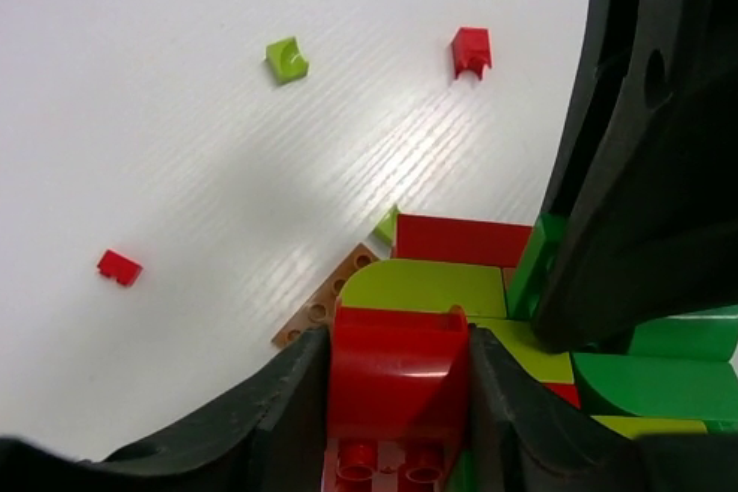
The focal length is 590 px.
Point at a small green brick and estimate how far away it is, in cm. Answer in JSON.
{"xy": [289, 66], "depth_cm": 29.3}
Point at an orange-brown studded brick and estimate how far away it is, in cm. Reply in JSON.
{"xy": [318, 307], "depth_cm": 28.0}
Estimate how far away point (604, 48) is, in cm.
11.9
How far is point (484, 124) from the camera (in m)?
0.32
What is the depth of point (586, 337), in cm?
14.6
